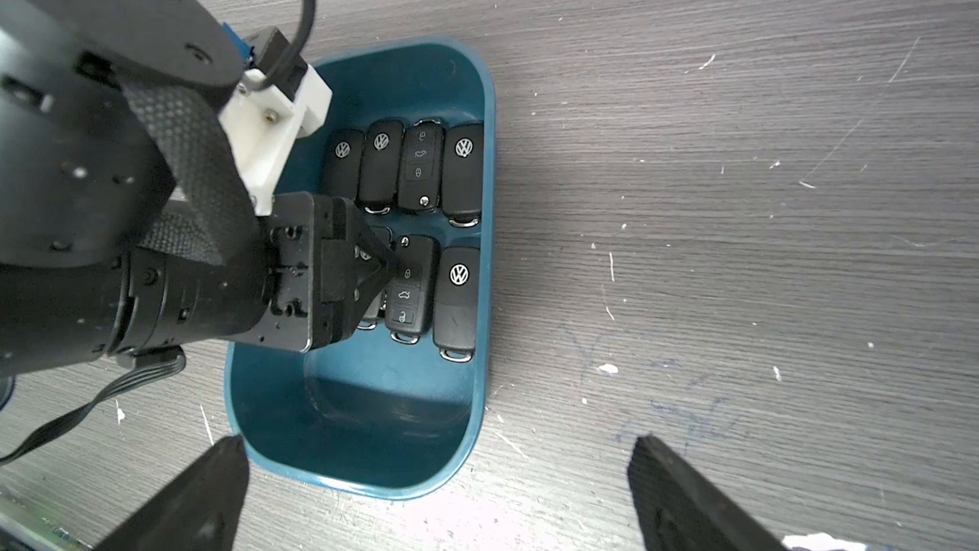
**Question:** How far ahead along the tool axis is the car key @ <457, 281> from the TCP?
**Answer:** Something like 150 mm.

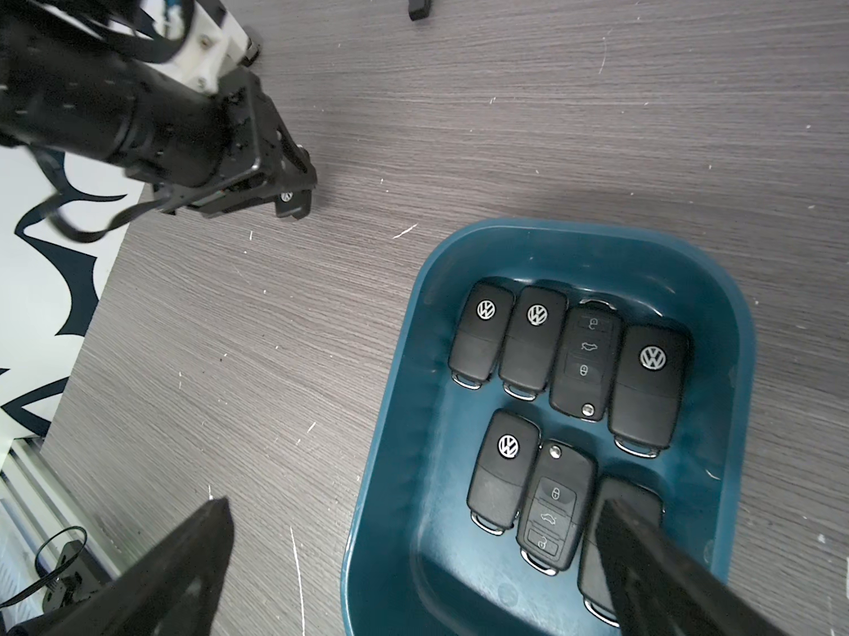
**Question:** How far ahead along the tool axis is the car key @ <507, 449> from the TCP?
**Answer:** Something like 108 mm.

